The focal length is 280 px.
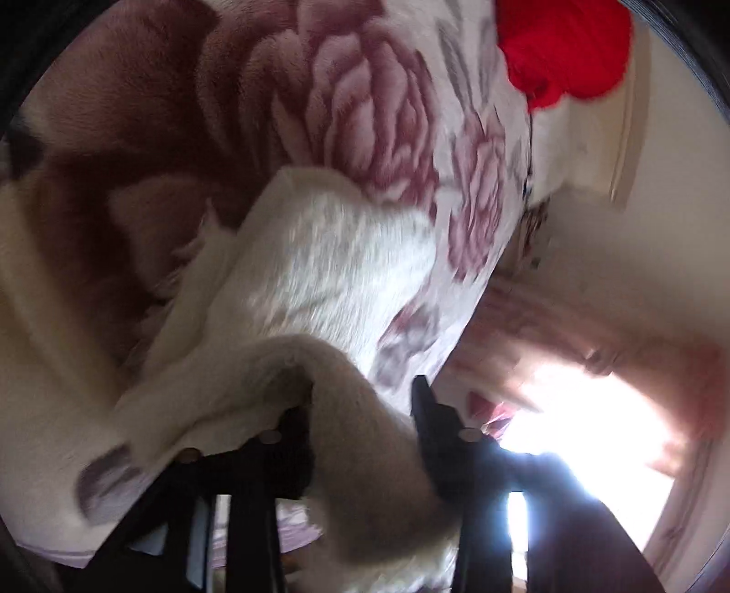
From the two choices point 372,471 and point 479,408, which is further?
point 479,408

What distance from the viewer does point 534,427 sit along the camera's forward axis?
1.351 m

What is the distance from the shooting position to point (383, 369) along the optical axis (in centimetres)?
45.5

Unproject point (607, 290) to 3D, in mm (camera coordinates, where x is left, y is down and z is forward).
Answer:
(-1674, -102, 1410)

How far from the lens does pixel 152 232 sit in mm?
110

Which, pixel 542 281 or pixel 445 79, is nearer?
pixel 445 79

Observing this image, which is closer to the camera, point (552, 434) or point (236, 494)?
point (236, 494)

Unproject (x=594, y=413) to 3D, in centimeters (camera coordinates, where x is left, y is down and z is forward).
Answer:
(-131.6, 62.9, 112.2)

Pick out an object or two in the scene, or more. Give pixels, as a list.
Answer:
- bright window (584, 411)

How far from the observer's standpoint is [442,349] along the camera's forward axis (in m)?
0.717

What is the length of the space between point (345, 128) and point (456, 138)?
23.0cm

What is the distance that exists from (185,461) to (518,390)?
155.0 centimetres

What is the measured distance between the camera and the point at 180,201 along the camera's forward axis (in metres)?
0.117

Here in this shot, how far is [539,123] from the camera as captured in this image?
672 mm

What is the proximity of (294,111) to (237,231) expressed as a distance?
3.43 inches

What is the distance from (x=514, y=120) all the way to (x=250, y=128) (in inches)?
28.36

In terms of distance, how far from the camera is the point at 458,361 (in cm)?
144.5

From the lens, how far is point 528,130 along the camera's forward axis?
692 millimetres
